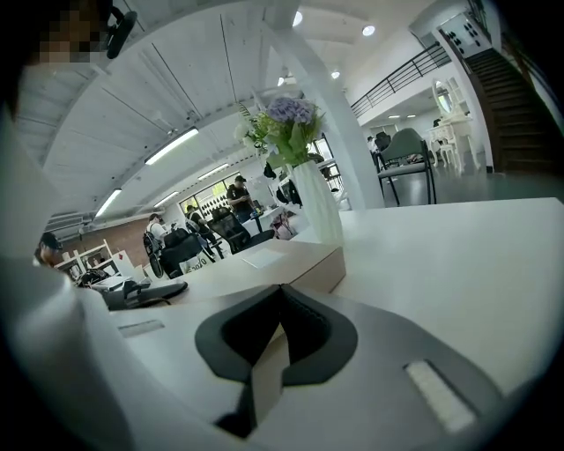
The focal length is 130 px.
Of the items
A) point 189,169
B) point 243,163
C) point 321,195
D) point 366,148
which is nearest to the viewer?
point 321,195

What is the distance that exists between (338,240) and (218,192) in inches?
190.89

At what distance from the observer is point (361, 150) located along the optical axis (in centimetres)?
95.5

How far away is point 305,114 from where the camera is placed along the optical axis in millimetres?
171

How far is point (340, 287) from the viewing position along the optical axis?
0.686ft

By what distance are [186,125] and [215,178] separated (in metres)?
2.458

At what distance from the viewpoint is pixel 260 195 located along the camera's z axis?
5.650 metres

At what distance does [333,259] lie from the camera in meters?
0.205

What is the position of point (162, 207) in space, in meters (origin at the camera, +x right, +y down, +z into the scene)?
(-4.555, -0.504, 4.087)

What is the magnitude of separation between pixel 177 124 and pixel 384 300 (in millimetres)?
3266

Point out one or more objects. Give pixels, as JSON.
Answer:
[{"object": "box", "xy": [274, 265]}]

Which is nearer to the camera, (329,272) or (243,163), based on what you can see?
(329,272)

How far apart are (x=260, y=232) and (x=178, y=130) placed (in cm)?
262.2

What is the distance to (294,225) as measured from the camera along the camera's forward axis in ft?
8.933

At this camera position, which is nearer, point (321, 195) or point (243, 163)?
point (321, 195)

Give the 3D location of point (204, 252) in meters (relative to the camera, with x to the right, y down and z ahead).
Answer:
(-0.999, 0.410, 1.551)

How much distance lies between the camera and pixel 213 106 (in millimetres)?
1857

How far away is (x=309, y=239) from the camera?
44.3cm
